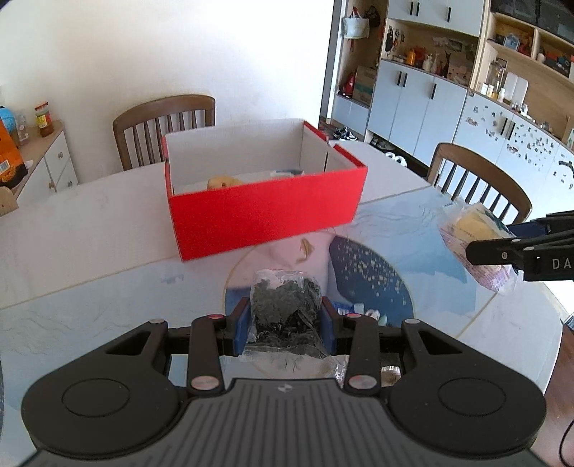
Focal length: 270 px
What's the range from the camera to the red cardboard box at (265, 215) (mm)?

Roughly 349 mm.

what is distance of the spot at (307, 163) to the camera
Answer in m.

Looks like 0.533 m.

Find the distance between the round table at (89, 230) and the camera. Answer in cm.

Around 37.3 cm.

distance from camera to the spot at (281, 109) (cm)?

125.1 cm or so.

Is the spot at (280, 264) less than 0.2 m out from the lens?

no

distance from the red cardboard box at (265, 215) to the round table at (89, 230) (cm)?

Just about 31.1 cm.

